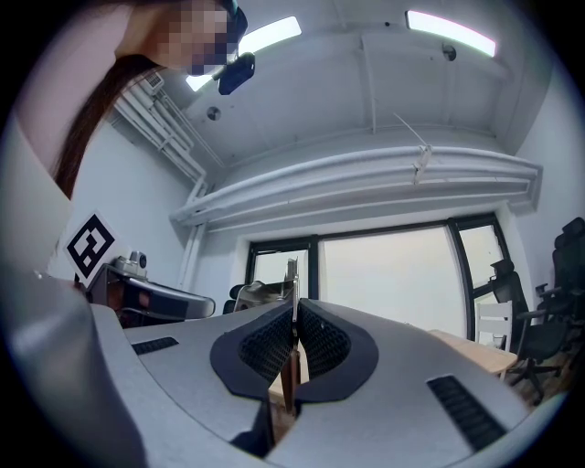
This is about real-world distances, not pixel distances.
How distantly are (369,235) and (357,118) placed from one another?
5.303 feet

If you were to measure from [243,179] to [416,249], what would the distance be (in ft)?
8.065

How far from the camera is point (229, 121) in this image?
1571 mm

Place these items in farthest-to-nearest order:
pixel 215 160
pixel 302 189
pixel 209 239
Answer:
pixel 215 160
pixel 209 239
pixel 302 189

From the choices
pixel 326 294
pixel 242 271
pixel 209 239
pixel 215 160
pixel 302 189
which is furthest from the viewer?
pixel 215 160

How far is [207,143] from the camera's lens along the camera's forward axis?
181.6 cm

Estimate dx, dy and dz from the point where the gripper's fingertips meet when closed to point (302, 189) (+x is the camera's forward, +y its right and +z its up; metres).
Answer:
(1.082, 0.037, 0.428)

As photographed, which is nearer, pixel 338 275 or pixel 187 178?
pixel 338 275

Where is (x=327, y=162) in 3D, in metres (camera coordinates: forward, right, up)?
(0.933, 0.211, 0.510)

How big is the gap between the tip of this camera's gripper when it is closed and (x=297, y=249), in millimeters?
1541

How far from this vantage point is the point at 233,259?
1550 millimetres

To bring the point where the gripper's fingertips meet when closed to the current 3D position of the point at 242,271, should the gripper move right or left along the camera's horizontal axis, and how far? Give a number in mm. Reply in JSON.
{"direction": "left", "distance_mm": 704}

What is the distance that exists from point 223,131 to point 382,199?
2.399m

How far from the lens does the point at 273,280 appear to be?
5.310ft

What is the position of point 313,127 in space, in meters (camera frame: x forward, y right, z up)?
(1.691, 0.204, 1.497)

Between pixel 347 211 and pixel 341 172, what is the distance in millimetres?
410

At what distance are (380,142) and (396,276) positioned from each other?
1606 mm

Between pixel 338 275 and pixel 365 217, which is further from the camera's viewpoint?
pixel 338 275

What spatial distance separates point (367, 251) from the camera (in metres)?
1.391

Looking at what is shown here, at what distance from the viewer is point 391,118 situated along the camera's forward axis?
1.364m

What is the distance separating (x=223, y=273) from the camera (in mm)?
1517

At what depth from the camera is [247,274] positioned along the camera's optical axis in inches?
66.18

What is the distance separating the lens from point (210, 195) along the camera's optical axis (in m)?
1.310

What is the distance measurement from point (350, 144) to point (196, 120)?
230.5cm

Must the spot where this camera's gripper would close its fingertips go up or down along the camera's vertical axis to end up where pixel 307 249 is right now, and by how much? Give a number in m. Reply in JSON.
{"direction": "down", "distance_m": 0.156}

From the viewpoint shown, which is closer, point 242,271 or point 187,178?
point 242,271

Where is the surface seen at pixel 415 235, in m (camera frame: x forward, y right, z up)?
(1.246, 1.278, -0.037)
